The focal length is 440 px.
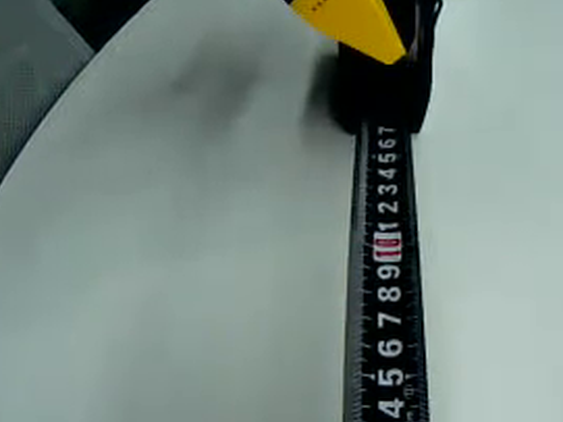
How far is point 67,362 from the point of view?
171mm

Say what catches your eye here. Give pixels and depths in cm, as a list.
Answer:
- blade (389, 321): 12.8 cm

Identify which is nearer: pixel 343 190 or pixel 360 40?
pixel 360 40

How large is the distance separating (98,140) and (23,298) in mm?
114

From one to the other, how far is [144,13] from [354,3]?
351 mm

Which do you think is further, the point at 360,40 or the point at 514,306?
the point at 360,40

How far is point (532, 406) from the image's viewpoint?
0.120 meters

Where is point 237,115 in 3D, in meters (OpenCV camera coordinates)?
(-0.027, -0.056, 0.254)

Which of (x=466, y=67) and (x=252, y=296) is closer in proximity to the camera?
(x=252, y=296)

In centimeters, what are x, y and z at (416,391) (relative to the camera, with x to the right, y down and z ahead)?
(3.8, 5.1, 11.3)

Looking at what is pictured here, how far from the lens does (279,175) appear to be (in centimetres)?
21.3

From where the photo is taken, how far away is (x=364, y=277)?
0.140m

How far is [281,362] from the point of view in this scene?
0.495ft

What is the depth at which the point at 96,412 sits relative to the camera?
153 mm

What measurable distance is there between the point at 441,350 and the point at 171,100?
0.749 ft

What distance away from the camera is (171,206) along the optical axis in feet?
0.706

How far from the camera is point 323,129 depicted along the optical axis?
23.0 centimetres

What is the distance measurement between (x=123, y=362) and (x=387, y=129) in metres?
0.152
